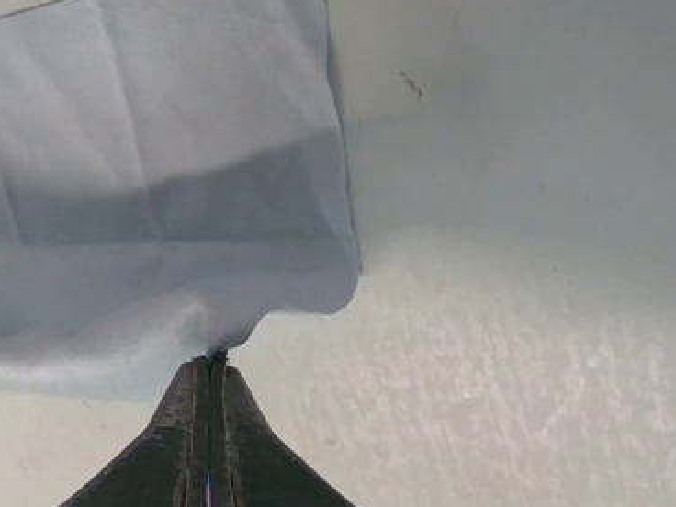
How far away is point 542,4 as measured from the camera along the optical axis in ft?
0.460

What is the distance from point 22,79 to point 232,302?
88mm

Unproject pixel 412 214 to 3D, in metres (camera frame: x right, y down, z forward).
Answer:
(0.014, -0.008, 0.163)

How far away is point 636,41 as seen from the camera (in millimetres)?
136

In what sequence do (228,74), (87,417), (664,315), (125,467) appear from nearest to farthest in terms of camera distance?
(125,467) < (664,315) < (228,74) < (87,417)

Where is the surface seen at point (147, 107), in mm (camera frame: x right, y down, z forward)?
(-45, -35, 184)

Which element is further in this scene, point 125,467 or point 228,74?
point 228,74

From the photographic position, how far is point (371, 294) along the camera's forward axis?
0.570 ft

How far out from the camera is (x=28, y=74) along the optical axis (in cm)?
19.9

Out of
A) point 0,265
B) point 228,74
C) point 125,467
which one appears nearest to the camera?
point 125,467

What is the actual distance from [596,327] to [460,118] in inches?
1.82

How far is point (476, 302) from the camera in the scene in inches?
6.44

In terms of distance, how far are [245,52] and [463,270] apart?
0.064 m

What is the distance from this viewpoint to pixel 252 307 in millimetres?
172

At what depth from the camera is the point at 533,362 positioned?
0.533 feet

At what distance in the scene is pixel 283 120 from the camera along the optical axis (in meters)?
0.169

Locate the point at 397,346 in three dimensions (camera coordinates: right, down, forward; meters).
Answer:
(0.012, 0.020, 0.175)

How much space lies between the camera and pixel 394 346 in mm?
176

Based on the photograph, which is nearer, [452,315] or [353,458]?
[452,315]

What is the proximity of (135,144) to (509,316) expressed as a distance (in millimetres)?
96

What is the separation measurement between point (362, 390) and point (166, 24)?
0.093 metres

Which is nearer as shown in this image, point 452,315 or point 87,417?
point 452,315

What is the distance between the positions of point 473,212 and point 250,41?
0.058 m
